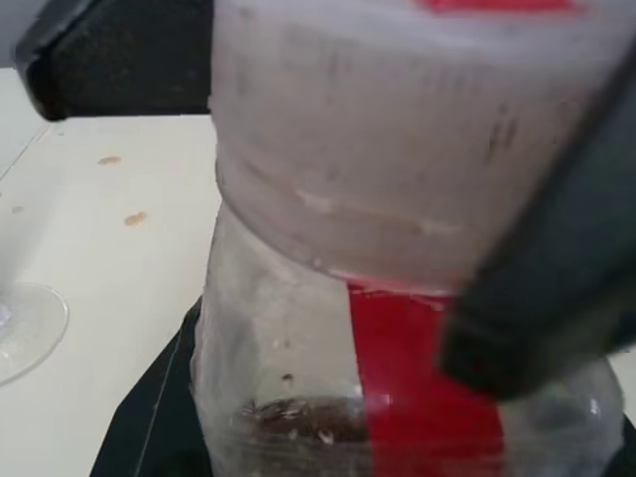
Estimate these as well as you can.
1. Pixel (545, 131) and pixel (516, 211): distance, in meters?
Close to 0.01 m.
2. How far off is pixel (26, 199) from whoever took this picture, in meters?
0.35 m, roughly.
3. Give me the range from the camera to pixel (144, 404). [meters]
Estimated at 0.06 m.
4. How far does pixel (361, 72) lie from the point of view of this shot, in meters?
That's 0.06 m.
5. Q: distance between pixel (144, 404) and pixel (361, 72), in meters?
Straight line: 0.05 m.
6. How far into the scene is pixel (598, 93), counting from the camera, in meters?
Approximately 0.06 m.
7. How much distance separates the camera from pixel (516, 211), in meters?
Estimated at 0.07 m.
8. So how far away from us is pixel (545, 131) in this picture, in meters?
Its depth is about 0.06 m.
